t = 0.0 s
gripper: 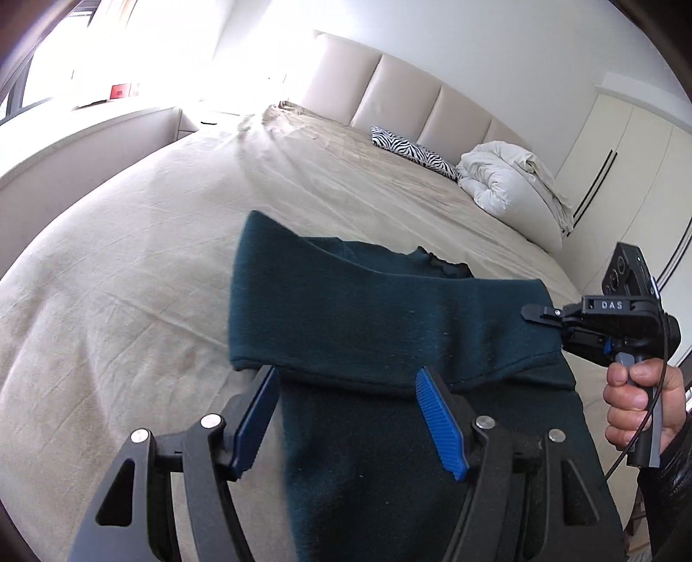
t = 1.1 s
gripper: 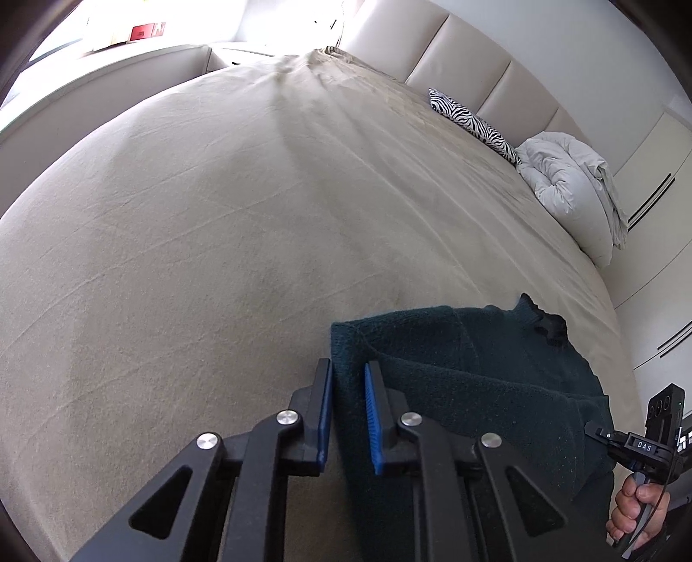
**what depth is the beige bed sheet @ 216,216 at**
13.8 cm.

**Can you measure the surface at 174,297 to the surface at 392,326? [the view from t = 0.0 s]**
17.5 cm.

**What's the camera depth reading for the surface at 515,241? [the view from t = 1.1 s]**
36.5 cm.

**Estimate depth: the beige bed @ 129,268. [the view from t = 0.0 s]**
17.3 cm.

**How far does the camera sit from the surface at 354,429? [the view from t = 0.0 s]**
16.1 cm.

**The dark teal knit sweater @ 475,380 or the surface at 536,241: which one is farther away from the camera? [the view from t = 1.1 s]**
The surface at 536,241.

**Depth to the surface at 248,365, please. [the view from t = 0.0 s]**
15.4 cm.

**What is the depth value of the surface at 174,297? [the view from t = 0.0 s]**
17.8 cm.

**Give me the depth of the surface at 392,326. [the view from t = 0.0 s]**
20.3 cm.

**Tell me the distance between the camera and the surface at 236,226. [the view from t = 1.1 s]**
14.1 cm.

